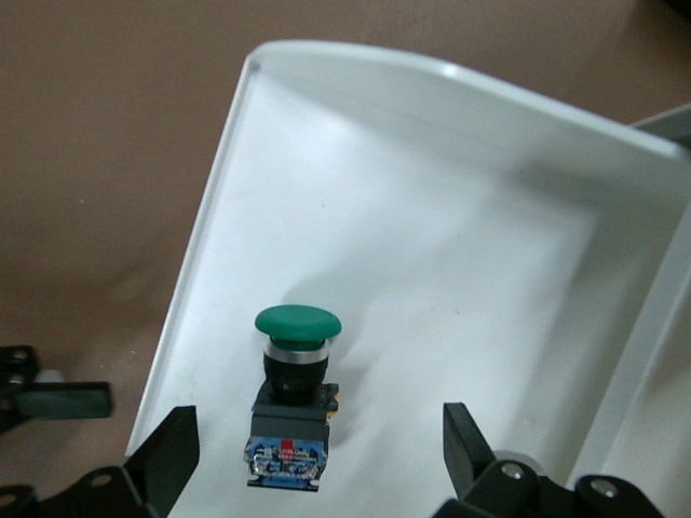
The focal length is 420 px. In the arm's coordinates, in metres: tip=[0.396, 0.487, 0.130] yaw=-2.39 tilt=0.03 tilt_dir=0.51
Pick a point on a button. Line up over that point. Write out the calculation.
Button: at (297, 372)
Where the gripper would land: (325, 383)
Gap right in the picture ≈ -0.012 m
Gap up in the picture ≈ 0.008 m
Picture right, in the arm's axes = (cos(yaw), sin(yaw)) = (cos(-2.39), sin(-2.39)) = (-0.731, -0.683)
Picture up, in the arm's axes = (-sin(yaw), cos(yaw)) = (0.683, -0.731)
Move = gap right × picture right + gap up × picture up = -0.012 × (-0.731, -0.683) + 0.008 × (0.683, -0.731) = (0.014, 0.002) m
Target = tip + move = (0.396, 0.487) + (0.014, 0.002) = (0.410, 0.489) m
Length of the move = √(0.014² + 0.002²) = 0.014 m
Lined up already (within 0.02 m)? 0.014 < 0.02, so yes
